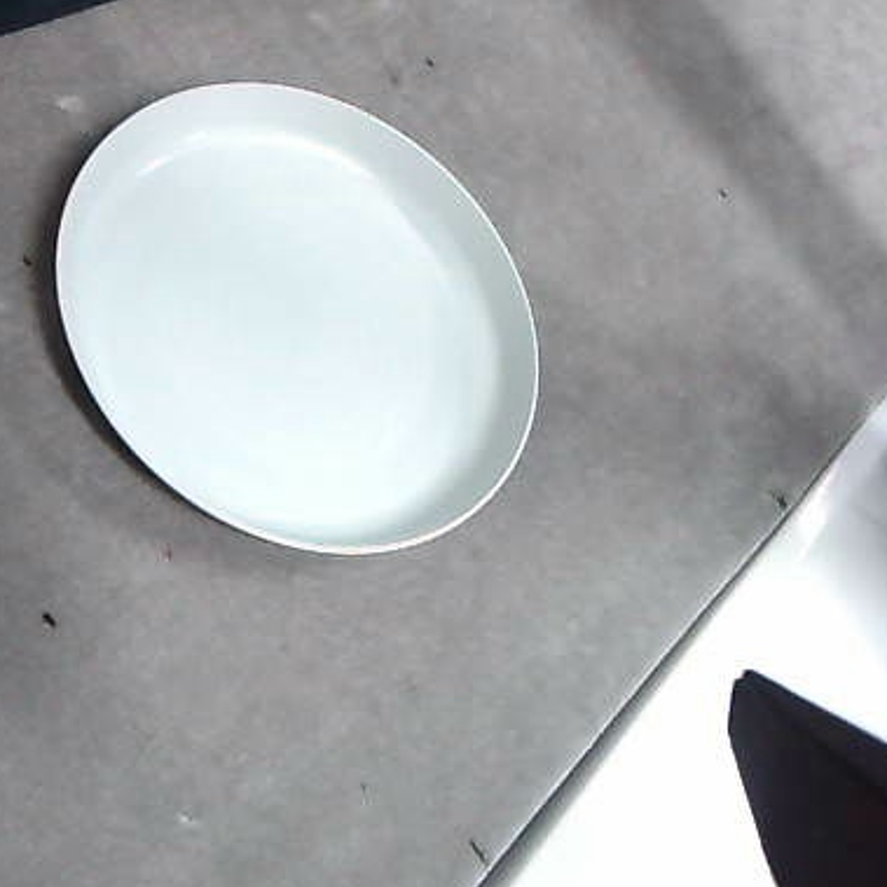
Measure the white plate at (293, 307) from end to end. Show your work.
Physical size ≈ 18.7 cm
Edges: (112, 132), (483, 503)
Apparent size = √((483 − 112)² + (503 − 132)²) = 525 px
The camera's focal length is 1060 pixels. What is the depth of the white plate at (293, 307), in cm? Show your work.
Distance = focal length × physical size / apparent size = 1060 × 18.7 / 525 = 37.8 cm
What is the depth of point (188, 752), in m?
0.327
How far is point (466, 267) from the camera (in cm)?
43.3
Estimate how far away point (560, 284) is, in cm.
46.6
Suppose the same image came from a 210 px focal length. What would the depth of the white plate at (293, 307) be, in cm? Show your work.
Distance = focal length × physical size / apparent size = 210 × 18.7 / 525 = 7.5 cm
